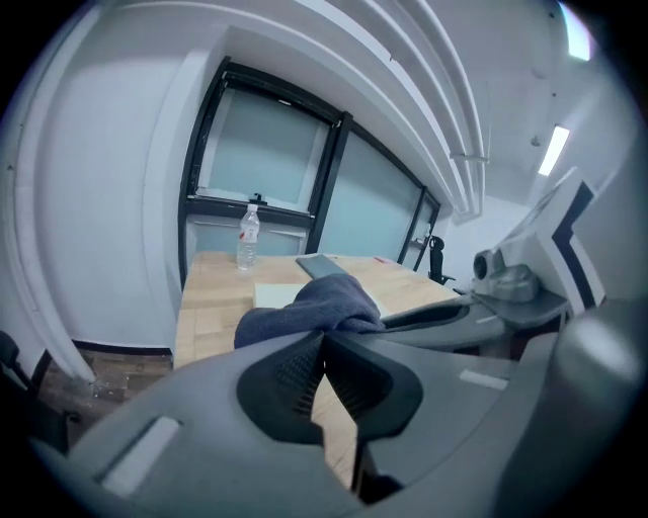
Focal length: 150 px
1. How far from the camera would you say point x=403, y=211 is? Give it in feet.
6.5ft
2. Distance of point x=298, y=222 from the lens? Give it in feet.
3.7ft
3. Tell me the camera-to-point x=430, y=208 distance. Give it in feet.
8.2ft
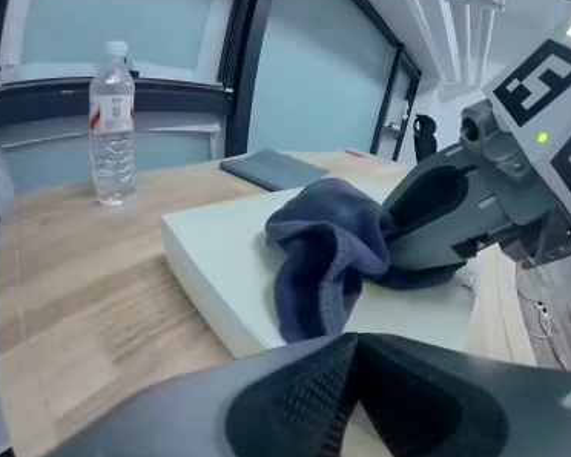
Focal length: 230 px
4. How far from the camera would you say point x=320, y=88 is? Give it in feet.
4.4ft
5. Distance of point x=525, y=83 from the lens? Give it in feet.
0.2ft
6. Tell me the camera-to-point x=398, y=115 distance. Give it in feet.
8.3ft
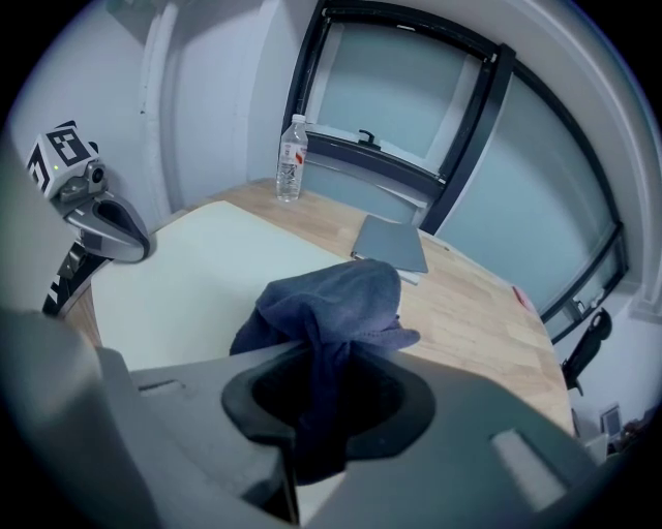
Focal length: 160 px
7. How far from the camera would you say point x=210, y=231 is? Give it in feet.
0.6ft
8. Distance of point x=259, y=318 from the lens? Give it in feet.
0.4ft
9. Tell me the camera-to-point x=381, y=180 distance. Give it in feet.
2.5ft
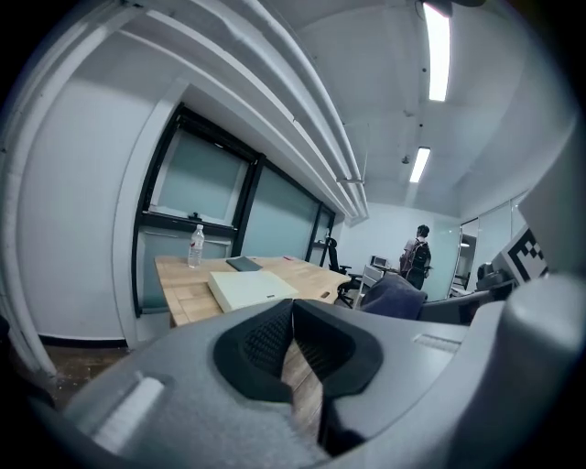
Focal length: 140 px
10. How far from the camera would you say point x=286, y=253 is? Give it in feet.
7.4ft
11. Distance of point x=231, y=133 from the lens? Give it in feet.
3.5ft
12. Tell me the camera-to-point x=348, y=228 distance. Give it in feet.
13.1ft
